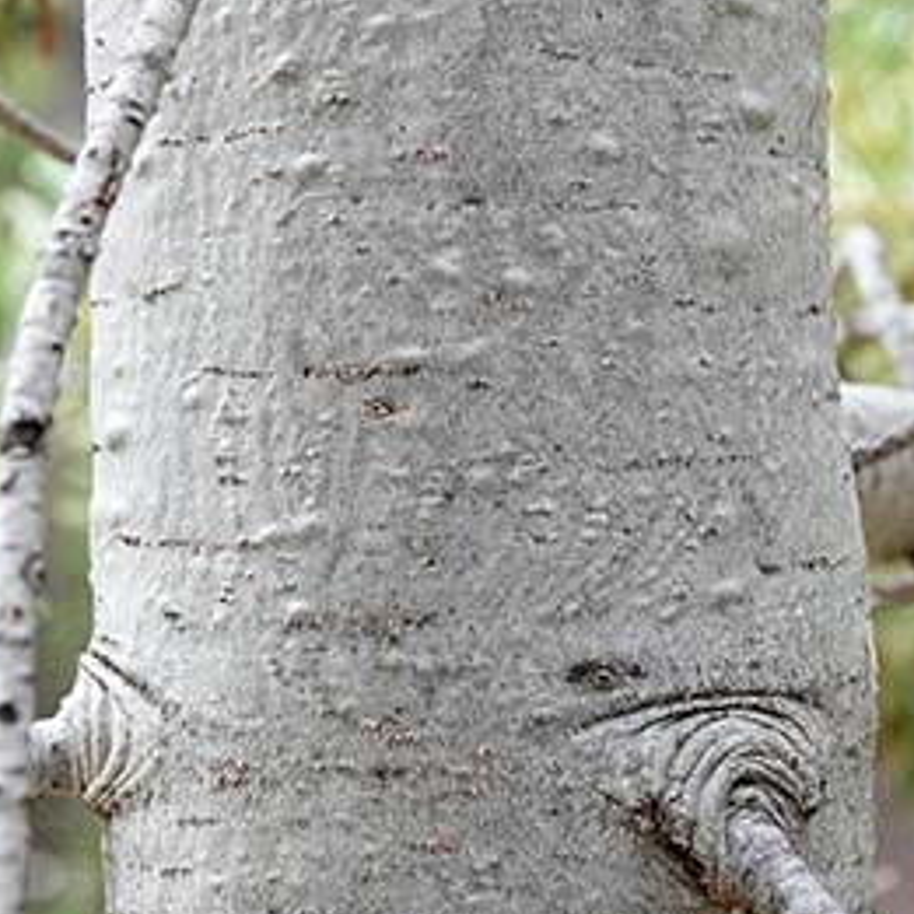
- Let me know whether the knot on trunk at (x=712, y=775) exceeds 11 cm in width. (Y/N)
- N
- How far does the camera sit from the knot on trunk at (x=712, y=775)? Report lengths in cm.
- ~95.3 cm
